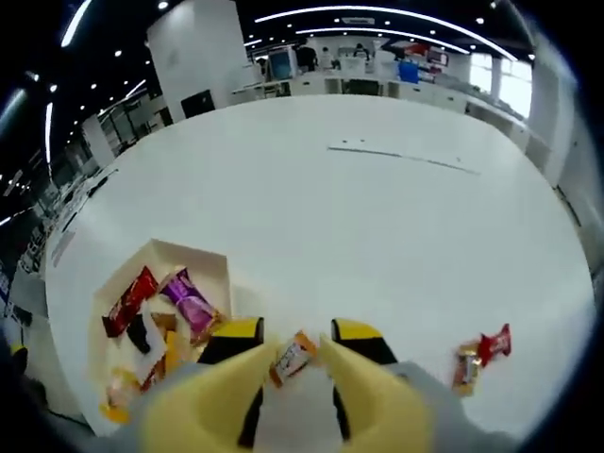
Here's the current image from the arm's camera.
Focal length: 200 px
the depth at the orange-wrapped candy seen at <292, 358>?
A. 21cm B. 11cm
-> B. 11cm
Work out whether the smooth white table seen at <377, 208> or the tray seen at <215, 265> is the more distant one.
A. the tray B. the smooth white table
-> B. the smooth white table
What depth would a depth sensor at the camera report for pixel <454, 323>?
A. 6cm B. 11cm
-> B. 11cm
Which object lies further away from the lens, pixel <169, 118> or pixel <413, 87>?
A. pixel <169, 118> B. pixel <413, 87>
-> A. pixel <169, 118>
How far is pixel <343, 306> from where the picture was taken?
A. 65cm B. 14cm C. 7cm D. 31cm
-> B. 14cm
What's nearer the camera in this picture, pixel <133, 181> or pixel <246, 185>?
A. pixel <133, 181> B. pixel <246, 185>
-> B. pixel <246, 185>
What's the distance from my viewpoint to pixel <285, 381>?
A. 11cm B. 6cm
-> A. 11cm
